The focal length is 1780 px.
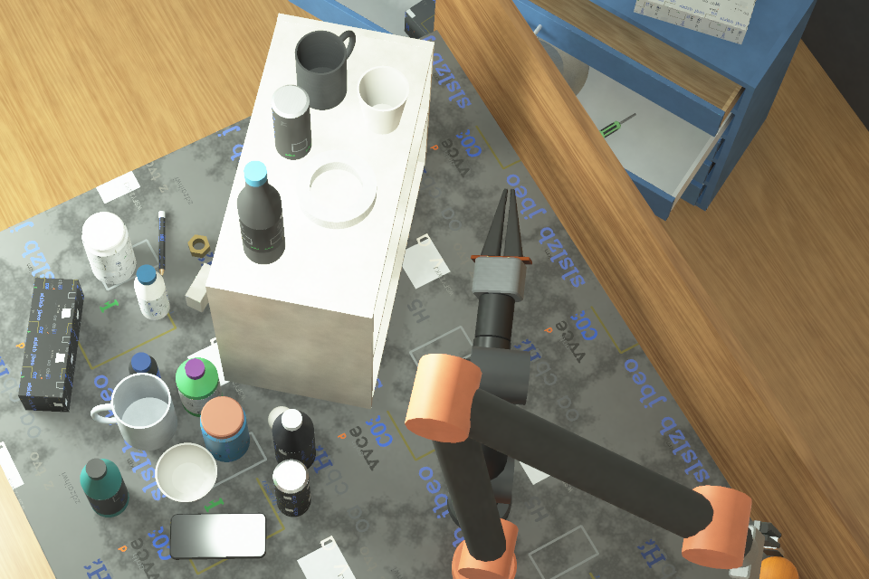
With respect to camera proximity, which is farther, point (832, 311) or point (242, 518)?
point (832, 311)

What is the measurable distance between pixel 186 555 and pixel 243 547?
0.088m

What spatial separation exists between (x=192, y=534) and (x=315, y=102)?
0.690m

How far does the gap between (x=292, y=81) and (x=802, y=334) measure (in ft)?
4.678

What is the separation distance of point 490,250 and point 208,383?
0.481 meters

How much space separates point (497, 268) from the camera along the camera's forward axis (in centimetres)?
274.2

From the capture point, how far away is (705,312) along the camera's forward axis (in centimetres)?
255.9

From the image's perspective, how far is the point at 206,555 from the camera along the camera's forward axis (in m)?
2.714

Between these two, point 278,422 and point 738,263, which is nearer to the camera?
point 278,422

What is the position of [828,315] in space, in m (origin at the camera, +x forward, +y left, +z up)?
(3.624, -0.803, -0.053)

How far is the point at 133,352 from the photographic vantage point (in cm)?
284.9

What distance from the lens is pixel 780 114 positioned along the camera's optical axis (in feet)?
12.484

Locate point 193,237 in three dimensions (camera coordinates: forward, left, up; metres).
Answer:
(2.914, 0.395, 0.085)

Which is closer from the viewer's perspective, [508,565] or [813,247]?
[508,565]

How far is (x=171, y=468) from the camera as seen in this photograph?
9.079 feet

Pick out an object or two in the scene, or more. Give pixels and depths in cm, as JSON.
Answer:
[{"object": "box", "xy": [198, 289], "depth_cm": 284.9}, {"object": "can", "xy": [291, 122], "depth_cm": 246.3}]

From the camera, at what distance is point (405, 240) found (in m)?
2.931

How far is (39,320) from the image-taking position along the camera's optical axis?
279.2 cm
